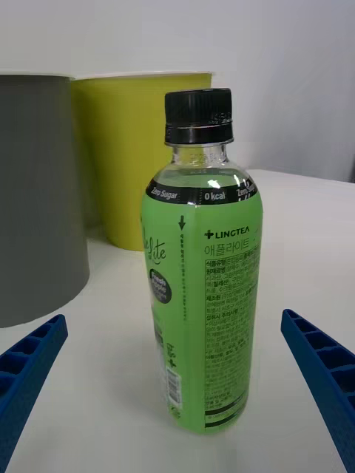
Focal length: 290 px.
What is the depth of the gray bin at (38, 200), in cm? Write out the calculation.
True span ≈ 22.8 cm
Edges: (44, 75), (44, 315)
Apparent span = 315 − 75 = 240 px
Distance = focal length × true span / apparent span = 290 × 22.8 / 240 = 27.6 cm
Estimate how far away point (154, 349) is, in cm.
26.3
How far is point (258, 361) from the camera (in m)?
0.24
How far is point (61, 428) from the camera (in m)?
0.20
